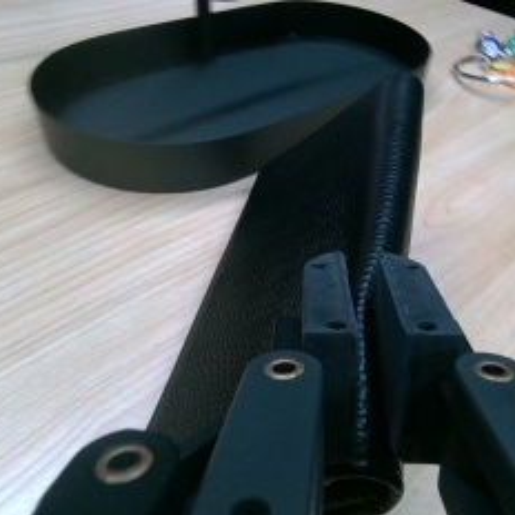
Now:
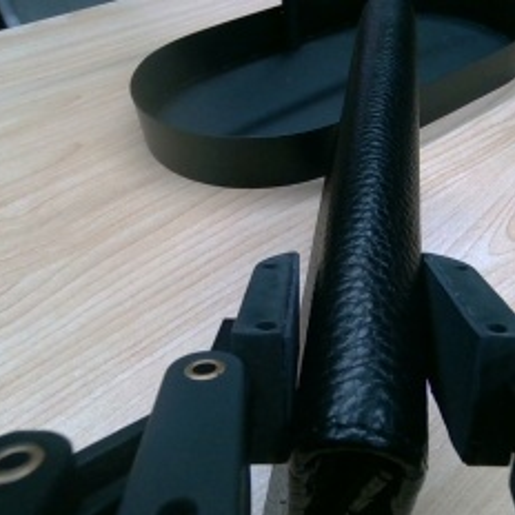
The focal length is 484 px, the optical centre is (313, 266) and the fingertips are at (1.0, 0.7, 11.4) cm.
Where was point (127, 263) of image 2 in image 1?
[13, 261]
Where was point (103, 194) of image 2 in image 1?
out of view
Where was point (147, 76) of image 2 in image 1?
[50, 75]
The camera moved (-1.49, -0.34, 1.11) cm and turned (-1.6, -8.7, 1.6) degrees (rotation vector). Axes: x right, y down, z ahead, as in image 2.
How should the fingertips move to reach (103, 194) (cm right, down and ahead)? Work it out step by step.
In image 1: out of view, so can't triangulate
Depth ≈ 25.7 cm
Right of the camera = (x − centre x) × depth ÷ focal length = (103 − 313) × 25.7 ÷ 484 = -11.2 cm
Down from the camera = (y − centre y) × depth ÷ focal length = (194 − 266) × 25.7 ÷ 484 = -3.8 cm
Offset = (right, down, depth) − fingertips = (-11.2, -3.8, 25.7) − (1.0, 0.7, 11.4) = (-12.2, -4.5, 14.3) cm
Between the fingers? no
